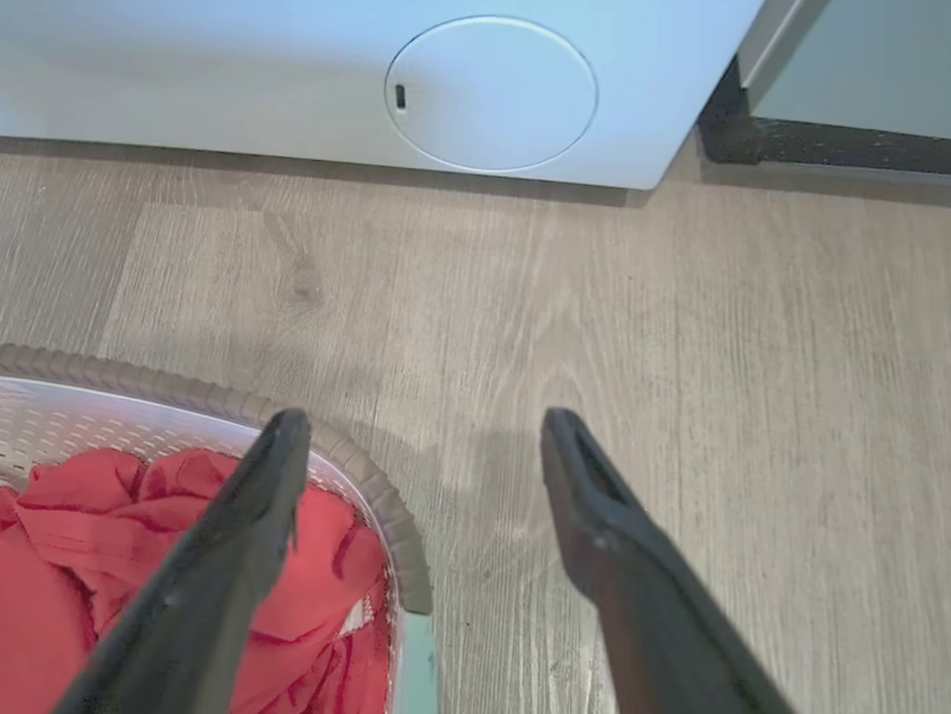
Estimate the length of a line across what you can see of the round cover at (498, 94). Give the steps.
Actual size ≈ 10.7 cm
Opposite edges: (387, 94), (596, 94)
Size in the image = 596 - 387 = 209 px
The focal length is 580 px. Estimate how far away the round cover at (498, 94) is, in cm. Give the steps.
Distance = focal length × actual size / size in the image = 580 × 10.7 / 209 = 29.7 cm
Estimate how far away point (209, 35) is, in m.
0.28
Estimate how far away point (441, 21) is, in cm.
25.6
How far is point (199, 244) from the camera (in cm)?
39.3
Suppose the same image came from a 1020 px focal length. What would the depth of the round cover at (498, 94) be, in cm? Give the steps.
Distance = focal length × actual size / size in the image = 1020 × 10.7 / 209 = 52.2 cm
